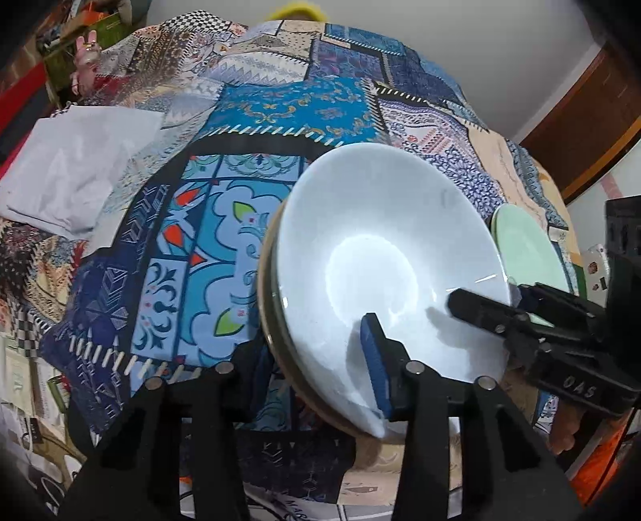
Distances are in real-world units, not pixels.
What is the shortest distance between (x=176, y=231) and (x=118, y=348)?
8.6 centimetres

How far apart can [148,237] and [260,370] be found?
12.4cm

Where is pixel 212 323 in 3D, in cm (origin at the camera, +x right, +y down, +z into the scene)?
(-6.0, 3.6, 12.4)

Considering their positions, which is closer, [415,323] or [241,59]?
[415,323]

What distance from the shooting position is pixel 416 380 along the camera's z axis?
6.9 cm

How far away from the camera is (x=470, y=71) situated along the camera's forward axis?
1.124m

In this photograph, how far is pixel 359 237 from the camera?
14.6 centimetres

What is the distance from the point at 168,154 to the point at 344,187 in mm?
223

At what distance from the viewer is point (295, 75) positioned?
389mm

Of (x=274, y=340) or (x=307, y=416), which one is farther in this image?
(x=307, y=416)

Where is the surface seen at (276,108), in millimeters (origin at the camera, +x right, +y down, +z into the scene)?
(-46, -155, 217)

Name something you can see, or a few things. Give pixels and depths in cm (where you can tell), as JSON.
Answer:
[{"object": "pale white bowl", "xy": [380, 256], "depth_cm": 14.9}, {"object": "patchwork cloth", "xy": [288, 108], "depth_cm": 22.0}, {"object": "brown door", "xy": [593, 116]}, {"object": "mint green plate", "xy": [525, 256], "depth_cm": 21.4}, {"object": "folded white cloth", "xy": [76, 176]}, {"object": "tan-rimmed bowl", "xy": [268, 321], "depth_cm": 8.9}]

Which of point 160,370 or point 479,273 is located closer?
point 160,370

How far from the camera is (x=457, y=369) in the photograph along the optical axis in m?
0.120

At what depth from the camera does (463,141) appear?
30.3cm

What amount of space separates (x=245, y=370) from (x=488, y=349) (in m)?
0.136

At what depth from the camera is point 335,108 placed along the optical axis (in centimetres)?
24.5

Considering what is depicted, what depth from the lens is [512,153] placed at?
1.232 feet
